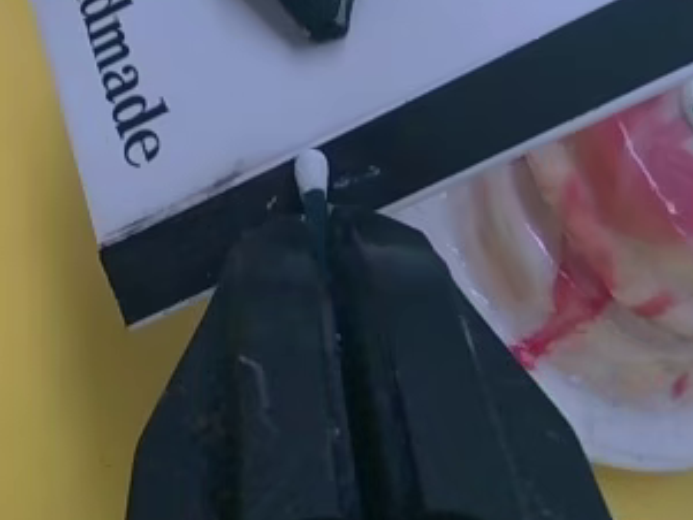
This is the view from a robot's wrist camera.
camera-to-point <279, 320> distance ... 7.5 cm
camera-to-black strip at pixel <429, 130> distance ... 11.2 cm
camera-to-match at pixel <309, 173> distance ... 11.0 cm
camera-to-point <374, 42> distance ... 11.6 cm
